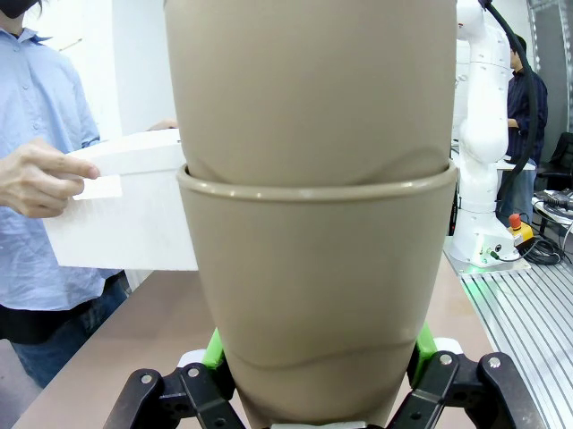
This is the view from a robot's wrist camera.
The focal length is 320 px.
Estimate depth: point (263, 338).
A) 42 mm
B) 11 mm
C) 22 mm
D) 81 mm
D
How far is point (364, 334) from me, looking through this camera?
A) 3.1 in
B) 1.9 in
A
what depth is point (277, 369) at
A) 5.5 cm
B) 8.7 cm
B
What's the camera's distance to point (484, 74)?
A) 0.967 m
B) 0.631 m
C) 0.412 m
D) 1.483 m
B
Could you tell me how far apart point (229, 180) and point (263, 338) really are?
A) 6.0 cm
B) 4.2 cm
B
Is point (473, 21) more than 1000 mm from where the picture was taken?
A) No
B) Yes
A
